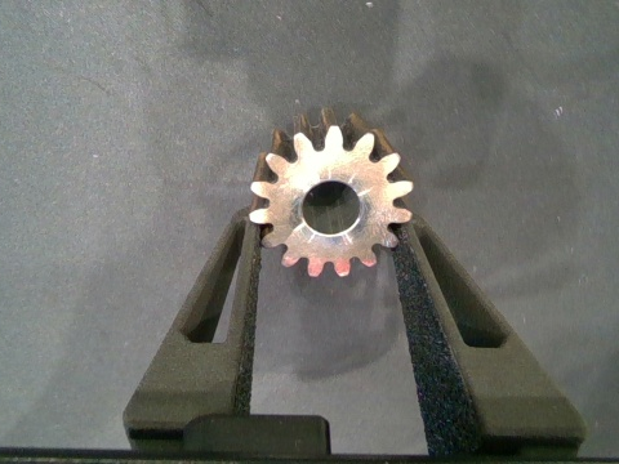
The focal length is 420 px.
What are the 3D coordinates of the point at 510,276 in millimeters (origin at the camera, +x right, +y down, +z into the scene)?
(76, 17, 163)

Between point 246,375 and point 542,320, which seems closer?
point 246,375

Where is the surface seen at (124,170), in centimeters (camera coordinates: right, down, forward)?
(-6.1, -2.0, 13.5)

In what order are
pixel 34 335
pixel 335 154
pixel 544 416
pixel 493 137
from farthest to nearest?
pixel 34 335 → pixel 493 137 → pixel 335 154 → pixel 544 416

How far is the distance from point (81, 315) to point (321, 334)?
0.322 feet

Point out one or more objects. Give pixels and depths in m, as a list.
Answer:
- smaller gear [330, 205]: 0.129 m

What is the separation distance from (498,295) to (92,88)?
0.162m

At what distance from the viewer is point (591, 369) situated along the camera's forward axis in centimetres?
19.0

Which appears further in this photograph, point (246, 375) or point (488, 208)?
point (488, 208)

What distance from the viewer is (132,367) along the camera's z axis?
0.180 meters

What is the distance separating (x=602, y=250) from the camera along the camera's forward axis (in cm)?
15.9

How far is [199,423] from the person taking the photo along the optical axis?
0.062 meters

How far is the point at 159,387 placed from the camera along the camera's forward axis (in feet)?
0.223

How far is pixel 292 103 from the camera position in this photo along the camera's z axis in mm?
127

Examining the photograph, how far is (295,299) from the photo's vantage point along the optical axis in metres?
0.164

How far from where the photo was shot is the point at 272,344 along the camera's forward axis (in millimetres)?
176

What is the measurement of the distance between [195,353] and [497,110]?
0.114m

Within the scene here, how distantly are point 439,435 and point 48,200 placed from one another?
0.453 ft
